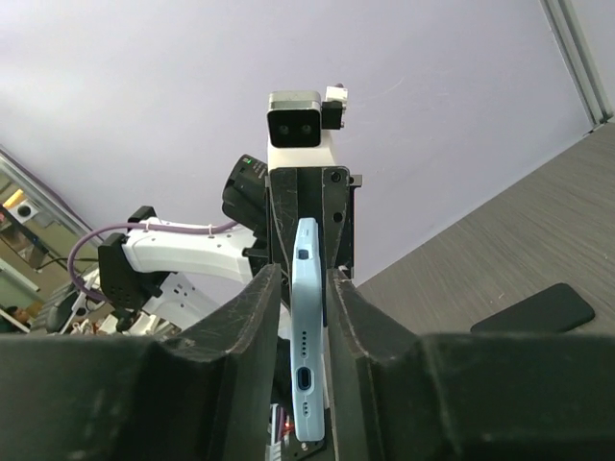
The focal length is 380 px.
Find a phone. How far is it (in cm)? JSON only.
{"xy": [306, 288], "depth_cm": 15.1}
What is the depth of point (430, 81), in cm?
73.4
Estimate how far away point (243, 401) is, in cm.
7.3
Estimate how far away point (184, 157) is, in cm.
77.9
